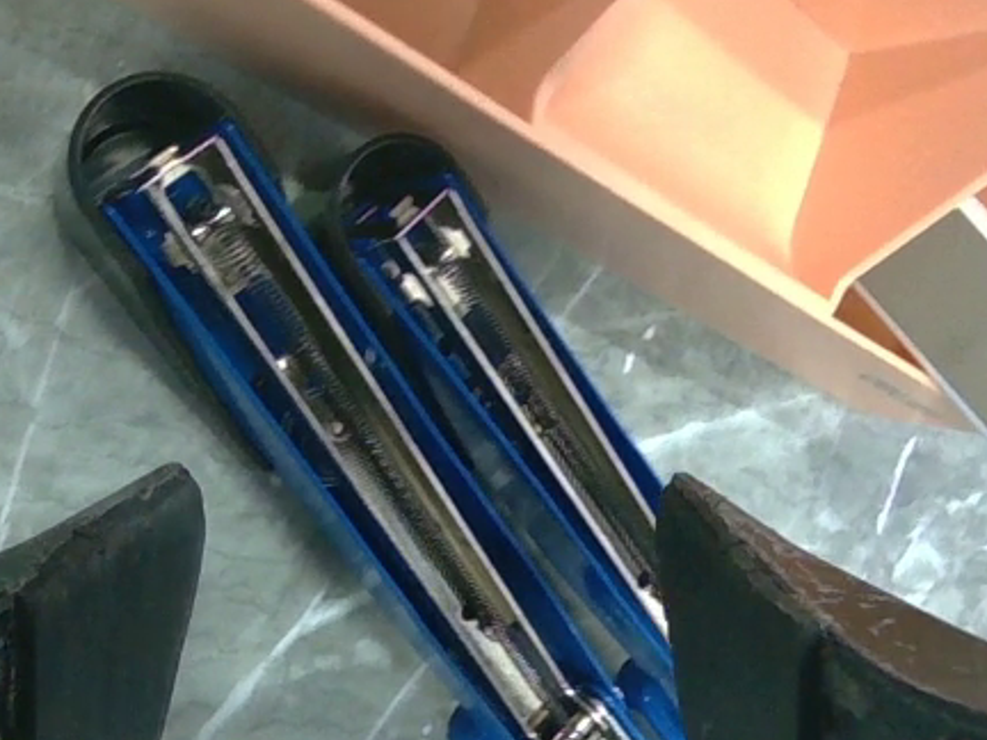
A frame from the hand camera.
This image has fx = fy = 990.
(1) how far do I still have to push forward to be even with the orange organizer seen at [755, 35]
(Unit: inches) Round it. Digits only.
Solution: 4
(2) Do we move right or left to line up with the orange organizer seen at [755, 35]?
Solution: right
